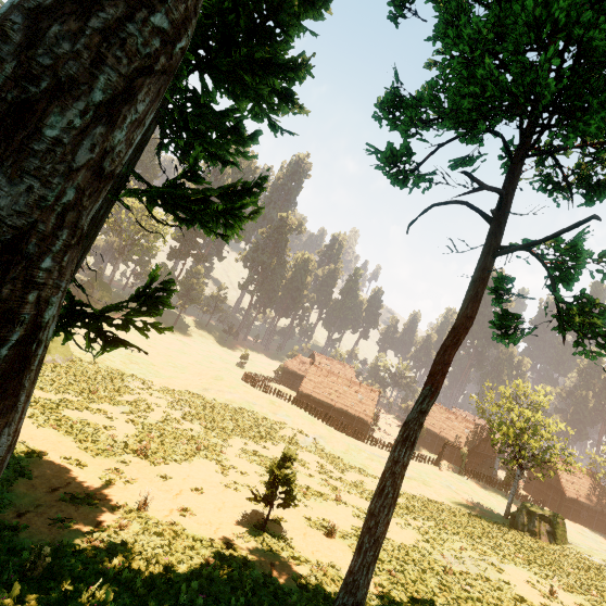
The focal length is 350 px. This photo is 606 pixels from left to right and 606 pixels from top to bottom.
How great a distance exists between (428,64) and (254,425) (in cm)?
3200

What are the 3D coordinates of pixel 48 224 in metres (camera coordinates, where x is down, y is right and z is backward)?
(-0.50, -1.61, -2.22)

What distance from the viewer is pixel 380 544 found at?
1113 centimetres

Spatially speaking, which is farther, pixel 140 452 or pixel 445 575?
pixel 140 452

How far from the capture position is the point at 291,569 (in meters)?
13.5

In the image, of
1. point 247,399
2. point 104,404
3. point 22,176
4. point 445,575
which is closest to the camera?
point 22,176

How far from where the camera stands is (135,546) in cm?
1206

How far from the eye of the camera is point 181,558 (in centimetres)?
1198

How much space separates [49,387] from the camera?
25.3 m

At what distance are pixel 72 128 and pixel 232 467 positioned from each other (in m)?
23.9

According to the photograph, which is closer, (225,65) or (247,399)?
(225,65)

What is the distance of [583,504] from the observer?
5427cm

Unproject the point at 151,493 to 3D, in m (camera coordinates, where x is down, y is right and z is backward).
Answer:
(8.43, -6.70, -16.09)

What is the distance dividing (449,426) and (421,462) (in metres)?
18.5

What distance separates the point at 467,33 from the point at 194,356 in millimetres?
58957

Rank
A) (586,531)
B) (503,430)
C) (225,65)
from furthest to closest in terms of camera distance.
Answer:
(586,531) → (503,430) → (225,65)

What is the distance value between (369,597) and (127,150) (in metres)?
16.3

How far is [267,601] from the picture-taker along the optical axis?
11.0 metres

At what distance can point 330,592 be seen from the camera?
12.6 meters

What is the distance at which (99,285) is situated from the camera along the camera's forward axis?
2553 inches

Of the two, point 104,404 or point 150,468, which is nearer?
point 150,468

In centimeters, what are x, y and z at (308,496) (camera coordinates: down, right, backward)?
(1213, 43, -2248)

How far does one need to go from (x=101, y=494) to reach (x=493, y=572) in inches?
753
